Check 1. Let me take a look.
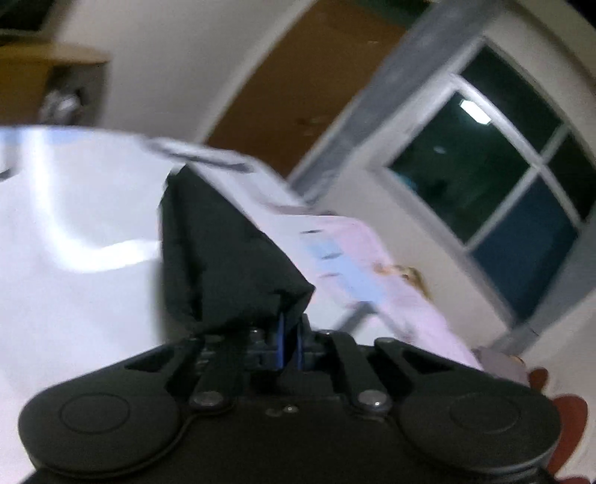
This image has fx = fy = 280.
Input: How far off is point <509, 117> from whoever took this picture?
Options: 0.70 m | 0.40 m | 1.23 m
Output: 1.23 m
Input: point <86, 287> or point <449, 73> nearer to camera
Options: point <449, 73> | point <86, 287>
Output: point <86, 287>
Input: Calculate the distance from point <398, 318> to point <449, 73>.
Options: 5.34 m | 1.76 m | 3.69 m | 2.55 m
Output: 1.76 m
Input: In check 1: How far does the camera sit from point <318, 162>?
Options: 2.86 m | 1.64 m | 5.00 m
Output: 1.64 m
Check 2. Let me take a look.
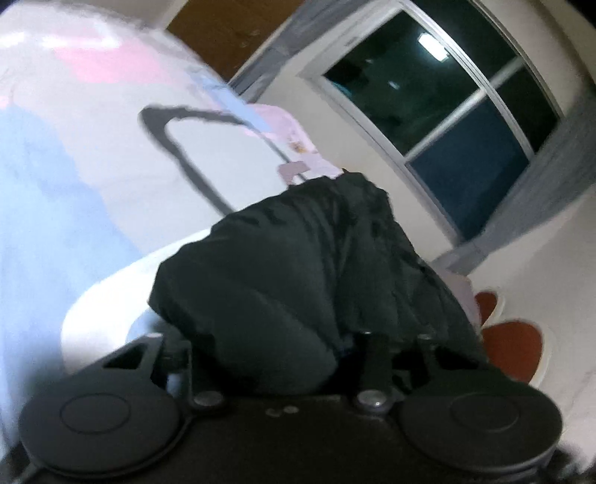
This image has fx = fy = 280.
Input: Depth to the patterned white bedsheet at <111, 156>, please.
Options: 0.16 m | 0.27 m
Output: 0.16 m
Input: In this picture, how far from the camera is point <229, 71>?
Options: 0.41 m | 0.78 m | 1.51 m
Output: 1.51 m
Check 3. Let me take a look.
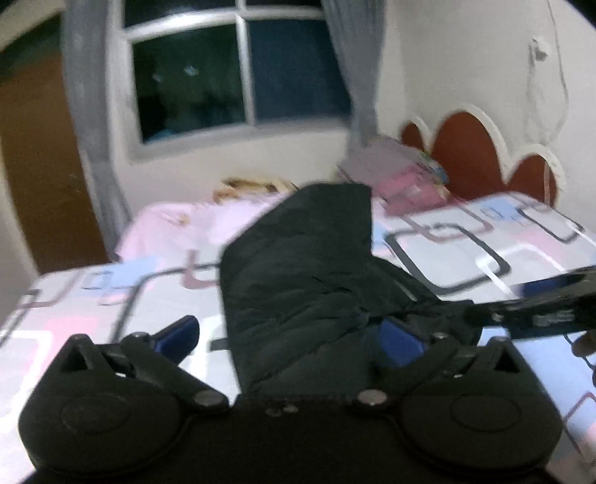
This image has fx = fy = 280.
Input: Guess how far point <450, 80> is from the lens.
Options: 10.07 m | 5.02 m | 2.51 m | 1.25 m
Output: 1.25 m
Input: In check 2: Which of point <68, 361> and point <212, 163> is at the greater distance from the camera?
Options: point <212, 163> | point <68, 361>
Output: point <212, 163>
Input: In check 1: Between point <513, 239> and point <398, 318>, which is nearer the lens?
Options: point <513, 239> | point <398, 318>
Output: point <398, 318>
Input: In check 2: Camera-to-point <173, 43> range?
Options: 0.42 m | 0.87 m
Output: 0.42 m
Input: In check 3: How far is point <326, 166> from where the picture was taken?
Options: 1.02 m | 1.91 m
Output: 1.91 m
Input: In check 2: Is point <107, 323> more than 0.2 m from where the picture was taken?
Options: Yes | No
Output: No
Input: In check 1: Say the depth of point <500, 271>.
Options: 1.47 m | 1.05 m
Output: 1.47 m
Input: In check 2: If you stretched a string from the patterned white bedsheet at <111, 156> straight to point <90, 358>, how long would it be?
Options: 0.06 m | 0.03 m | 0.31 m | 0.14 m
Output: 0.14 m
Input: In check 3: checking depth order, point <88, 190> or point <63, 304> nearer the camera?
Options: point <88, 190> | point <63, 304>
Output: point <63, 304>
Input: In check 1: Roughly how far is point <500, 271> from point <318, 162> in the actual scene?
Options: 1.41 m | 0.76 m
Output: 1.41 m
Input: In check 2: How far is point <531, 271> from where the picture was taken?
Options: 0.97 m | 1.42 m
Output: 1.42 m
